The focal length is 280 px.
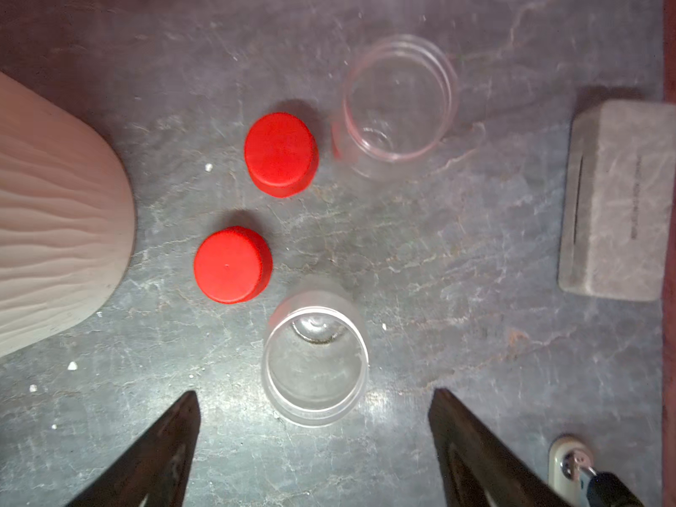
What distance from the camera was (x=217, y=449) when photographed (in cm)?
28.7

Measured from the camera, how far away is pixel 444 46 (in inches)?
11.40

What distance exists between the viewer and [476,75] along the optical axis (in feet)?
0.960

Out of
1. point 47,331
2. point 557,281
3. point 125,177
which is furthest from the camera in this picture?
point 557,281

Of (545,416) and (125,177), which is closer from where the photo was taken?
(125,177)

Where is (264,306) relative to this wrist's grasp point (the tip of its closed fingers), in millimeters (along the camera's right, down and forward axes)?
(-68, 2, 190)

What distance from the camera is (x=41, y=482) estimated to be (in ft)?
0.904

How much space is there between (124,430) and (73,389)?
67 millimetres

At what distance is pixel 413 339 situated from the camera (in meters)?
0.296

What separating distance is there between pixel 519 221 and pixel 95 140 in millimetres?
416

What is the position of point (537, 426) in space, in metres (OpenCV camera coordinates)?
(0.196, 0.161, 0.306)

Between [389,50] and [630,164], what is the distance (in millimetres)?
247

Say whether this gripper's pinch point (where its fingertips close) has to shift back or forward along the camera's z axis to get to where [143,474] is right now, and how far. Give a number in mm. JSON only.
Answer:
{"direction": "back", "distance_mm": 32}

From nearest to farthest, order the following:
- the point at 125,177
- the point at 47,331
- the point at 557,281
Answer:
the point at 47,331 < the point at 125,177 < the point at 557,281

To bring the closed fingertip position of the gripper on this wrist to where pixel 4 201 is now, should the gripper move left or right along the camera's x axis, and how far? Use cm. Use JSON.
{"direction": "left", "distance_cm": 18.3}

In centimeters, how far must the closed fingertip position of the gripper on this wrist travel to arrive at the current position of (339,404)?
8.5

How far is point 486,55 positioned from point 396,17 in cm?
9.7

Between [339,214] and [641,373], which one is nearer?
[339,214]

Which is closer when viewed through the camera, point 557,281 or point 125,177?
point 125,177

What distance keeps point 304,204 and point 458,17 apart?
0.230 m

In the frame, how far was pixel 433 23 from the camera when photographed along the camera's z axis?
0.288 m

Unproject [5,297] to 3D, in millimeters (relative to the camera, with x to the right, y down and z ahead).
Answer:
(-210, 26, 160)

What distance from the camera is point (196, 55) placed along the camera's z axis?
27.4cm

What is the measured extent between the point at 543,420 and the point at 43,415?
1.688 feet

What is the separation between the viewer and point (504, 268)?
300 millimetres

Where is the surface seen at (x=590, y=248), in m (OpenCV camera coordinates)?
(0.218, -0.004, 0.269)

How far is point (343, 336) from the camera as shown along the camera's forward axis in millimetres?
292
